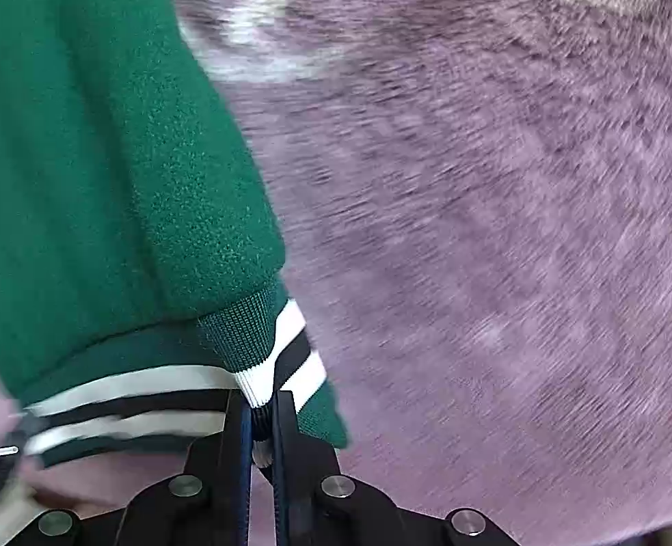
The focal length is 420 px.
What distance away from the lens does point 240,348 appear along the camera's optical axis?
0.353 feet

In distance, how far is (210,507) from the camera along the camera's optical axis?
0.068m

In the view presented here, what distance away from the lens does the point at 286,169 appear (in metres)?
0.146

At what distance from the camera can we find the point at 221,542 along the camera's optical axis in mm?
60

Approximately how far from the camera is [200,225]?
0.337 feet

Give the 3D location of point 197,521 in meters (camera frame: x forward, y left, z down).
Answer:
(0.064, 0.024, 0.045)

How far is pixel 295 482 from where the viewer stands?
0.078 meters

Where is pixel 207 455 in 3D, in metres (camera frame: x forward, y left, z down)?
(0.084, 0.028, 0.041)

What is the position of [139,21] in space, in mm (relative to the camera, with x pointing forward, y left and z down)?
(92, 51, -71)

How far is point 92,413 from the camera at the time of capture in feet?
0.528

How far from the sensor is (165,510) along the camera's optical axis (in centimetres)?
6.1

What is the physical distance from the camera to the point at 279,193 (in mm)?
150
